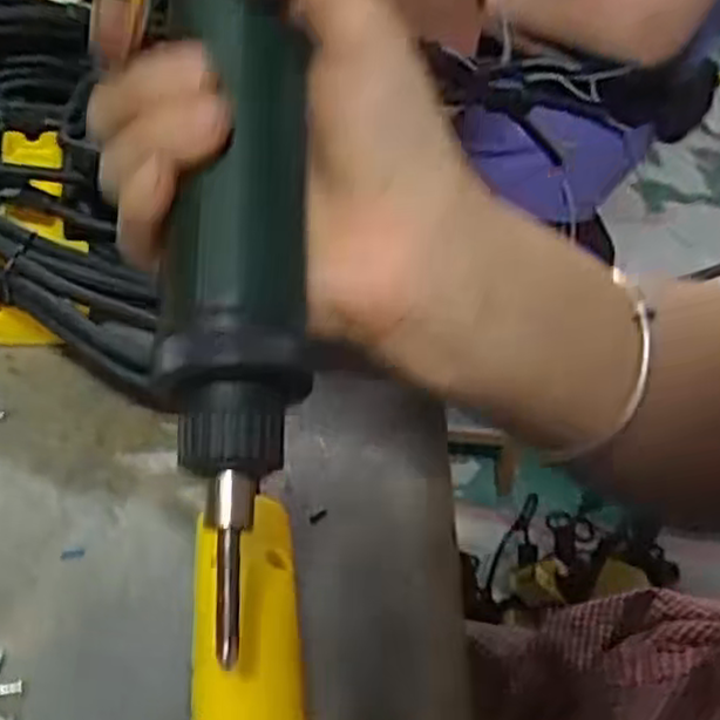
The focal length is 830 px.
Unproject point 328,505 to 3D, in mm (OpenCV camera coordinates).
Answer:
(-14, 61, 341)

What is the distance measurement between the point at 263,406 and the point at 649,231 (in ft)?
7.861

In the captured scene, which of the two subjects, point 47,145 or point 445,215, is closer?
point 445,215

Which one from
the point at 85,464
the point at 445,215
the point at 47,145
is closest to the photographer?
the point at 445,215

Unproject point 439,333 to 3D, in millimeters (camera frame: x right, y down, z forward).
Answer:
(22, -7, 257)

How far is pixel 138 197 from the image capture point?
0.713 ft

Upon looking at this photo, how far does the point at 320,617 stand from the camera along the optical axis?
0.300 metres

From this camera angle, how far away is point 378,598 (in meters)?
0.314

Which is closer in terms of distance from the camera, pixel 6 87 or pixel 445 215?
pixel 445 215

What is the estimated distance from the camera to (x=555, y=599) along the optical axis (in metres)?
1.114

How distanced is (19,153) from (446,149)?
1.040 ft

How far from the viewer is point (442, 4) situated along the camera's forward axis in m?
0.769

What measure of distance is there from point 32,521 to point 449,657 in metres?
0.165

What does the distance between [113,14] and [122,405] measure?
7.31 inches

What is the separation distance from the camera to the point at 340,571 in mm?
320

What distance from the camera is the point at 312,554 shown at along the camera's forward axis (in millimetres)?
324

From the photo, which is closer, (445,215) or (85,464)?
(445,215)

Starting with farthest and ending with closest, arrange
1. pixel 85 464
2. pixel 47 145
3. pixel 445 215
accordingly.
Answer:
pixel 47 145 > pixel 85 464 > pixel 445 215

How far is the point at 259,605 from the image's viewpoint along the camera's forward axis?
0.799 ft

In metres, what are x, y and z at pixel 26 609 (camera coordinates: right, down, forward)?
(-0.118, 0.088, 0.272)

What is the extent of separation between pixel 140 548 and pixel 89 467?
50 millimetres

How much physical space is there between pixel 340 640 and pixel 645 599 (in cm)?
25.3

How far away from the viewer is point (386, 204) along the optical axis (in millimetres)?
245
